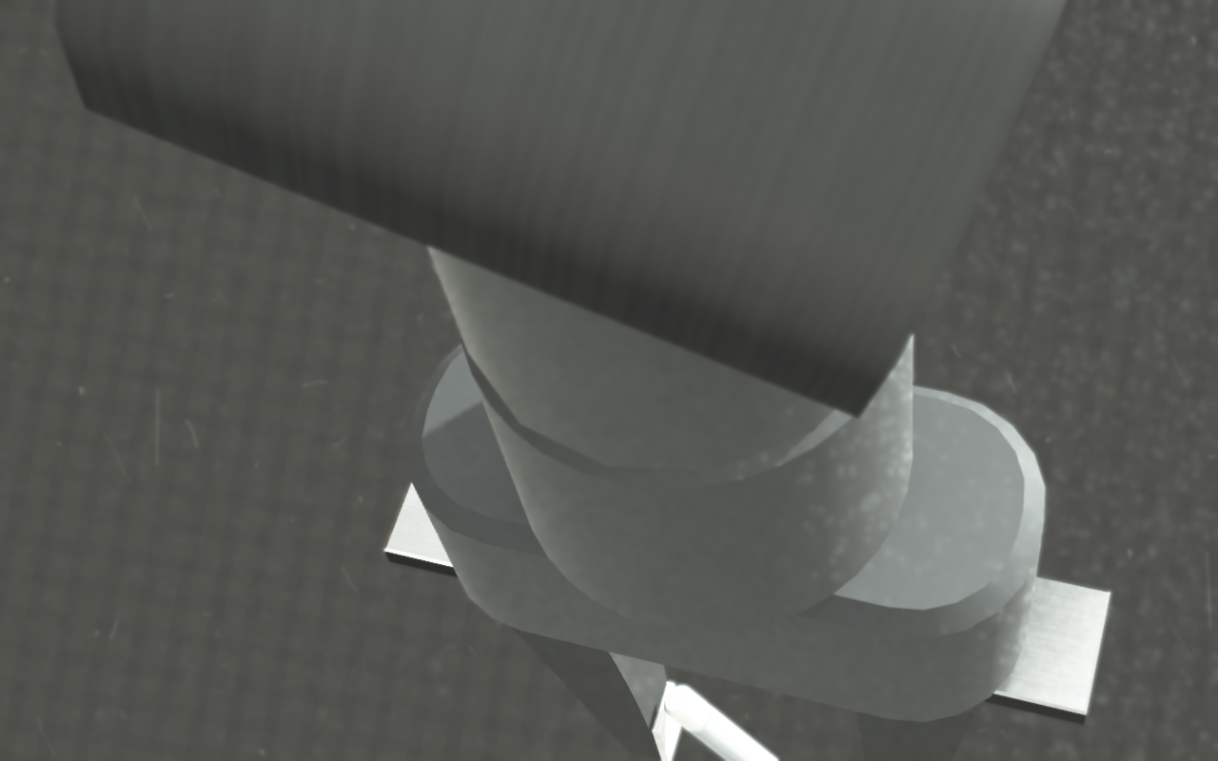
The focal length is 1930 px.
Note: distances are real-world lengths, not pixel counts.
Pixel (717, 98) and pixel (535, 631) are 0.190 metres apart.
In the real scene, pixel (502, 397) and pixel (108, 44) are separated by 0.087 metres, point to point.
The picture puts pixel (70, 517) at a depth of 1.276 metres.
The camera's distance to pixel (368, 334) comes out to 1.290 metres.
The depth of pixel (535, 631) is 0.346 metres.
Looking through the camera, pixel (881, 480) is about 0.281 metres away.
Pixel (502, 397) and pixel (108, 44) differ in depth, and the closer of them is pixel (108, 44).
